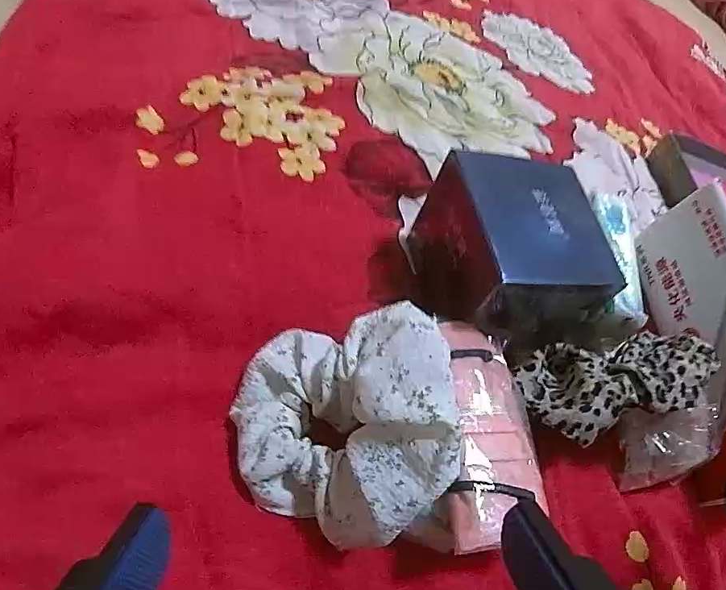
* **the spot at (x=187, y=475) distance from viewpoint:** 17.7 centimetres
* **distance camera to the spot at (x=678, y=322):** 26.0 centimetres
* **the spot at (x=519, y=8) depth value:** 42.5 centimetres
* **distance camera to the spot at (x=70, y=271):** 19.7 centimetres
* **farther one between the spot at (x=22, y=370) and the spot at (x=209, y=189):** the spot at (x=209, y=189)
